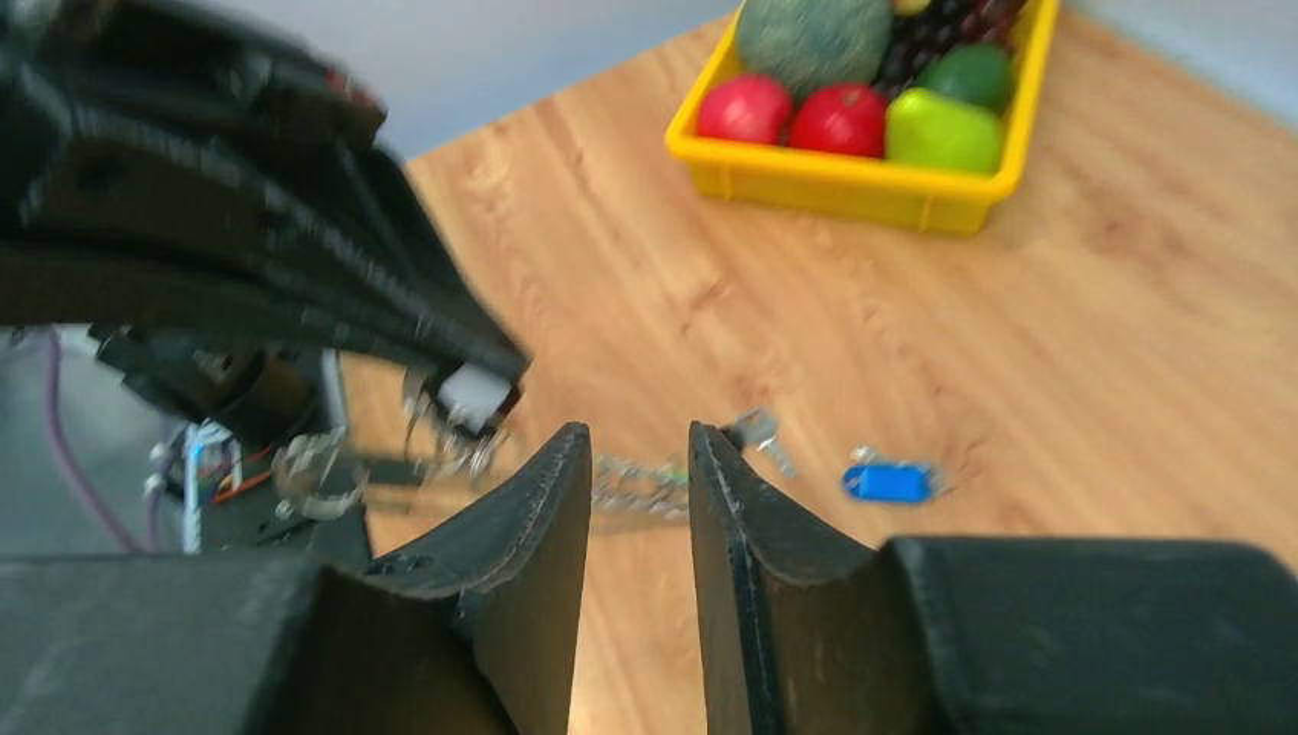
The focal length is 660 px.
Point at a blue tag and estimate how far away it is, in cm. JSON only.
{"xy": [885, 483], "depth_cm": 38.2}
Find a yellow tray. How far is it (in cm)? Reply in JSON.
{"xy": [931, 199], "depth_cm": 44.4}
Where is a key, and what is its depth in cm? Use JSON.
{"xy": [755, 427], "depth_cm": 42.2}
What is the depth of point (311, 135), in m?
0.164
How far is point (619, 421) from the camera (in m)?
0.448
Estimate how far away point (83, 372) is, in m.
0.586
